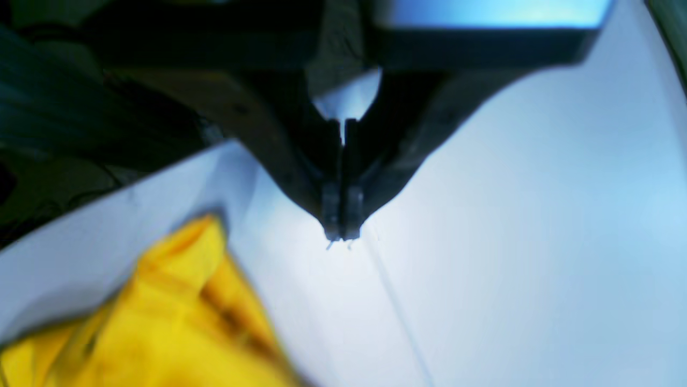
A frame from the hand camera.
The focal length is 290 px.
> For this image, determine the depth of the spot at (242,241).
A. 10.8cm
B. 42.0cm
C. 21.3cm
C
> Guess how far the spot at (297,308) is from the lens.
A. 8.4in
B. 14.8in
A
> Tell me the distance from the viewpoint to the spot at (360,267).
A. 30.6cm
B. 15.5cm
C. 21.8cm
C
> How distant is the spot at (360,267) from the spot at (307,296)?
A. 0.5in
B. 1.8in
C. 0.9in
B
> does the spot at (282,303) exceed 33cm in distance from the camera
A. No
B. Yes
A
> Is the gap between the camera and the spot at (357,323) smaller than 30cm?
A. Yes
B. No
A
